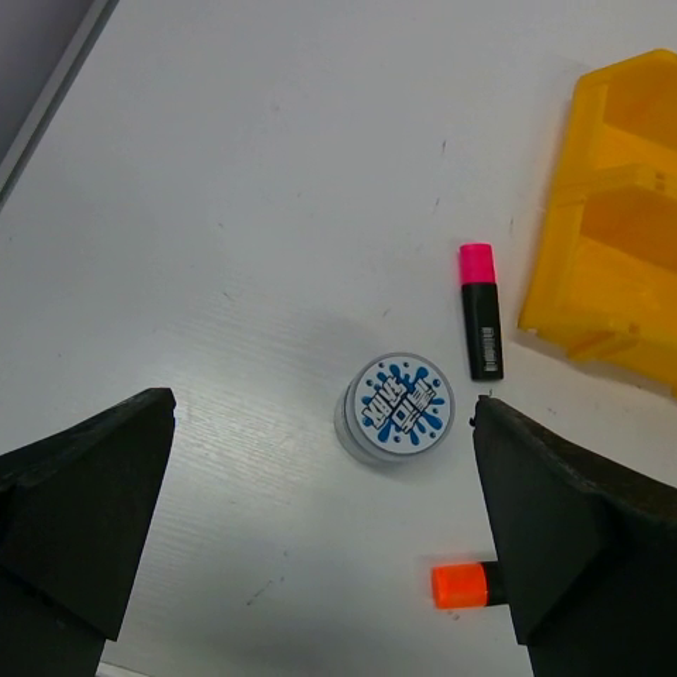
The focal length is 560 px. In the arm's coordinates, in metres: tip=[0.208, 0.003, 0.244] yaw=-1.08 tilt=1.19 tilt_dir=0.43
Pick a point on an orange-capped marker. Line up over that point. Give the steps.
Orange-capped marker: pixel (463, 586)
Spot straight below the gripper: (280, 473)
Gap right in the picture ~ 0.119 m
Gap up in the picture ~ -0.069 m
Picture right, in the arm's axes = (cos(yaw), sin(yaw)) = (cos(-1.08), sin(-1.08)) = (0.471, -0.882)
Picture up, in the arm's axes = (-sin(yaw), cos(yaw)) = (0.882, 0.471)
Move = gap right * picture right + gap up * picture up = 0.119 * (0.471, -0.882) + (-0.069) * (0.882, 0.471) = (-0.005, -0.137) m
New position = tip + move = (0.208, 0.003) + (-0.005, -0.137) = (0.203, -0.134) m
Distance to move = sqrt((-0.005)**2 + (-0.137)**2) = 0.137 m
Lined up to begin with (within 0.02 m)? 0.137 >= 0.02, so no
